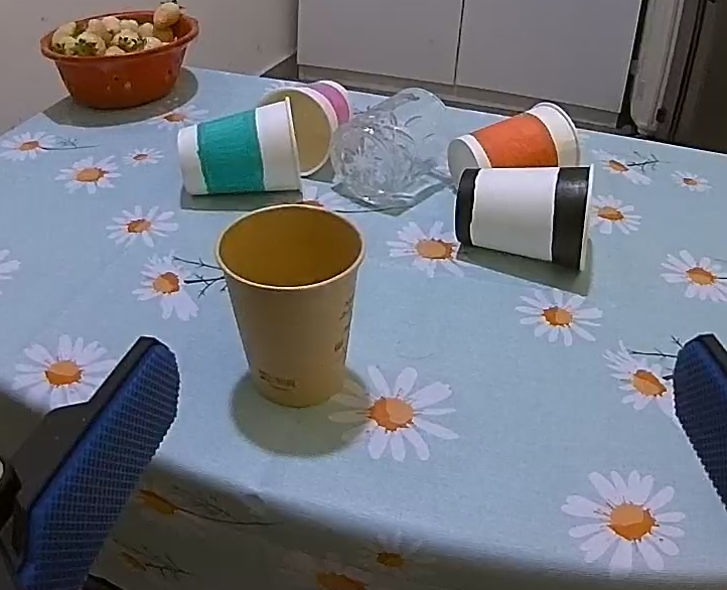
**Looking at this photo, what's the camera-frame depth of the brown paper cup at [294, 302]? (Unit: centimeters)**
26.9 centimeters

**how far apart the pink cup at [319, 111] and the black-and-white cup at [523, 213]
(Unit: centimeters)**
19.0 centimeters

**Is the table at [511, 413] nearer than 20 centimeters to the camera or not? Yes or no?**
No

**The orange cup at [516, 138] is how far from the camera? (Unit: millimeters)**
465 millimeters

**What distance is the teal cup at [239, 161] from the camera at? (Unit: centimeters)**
45.2 centimeters

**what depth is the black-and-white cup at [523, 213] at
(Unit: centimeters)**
39.7 centimeters

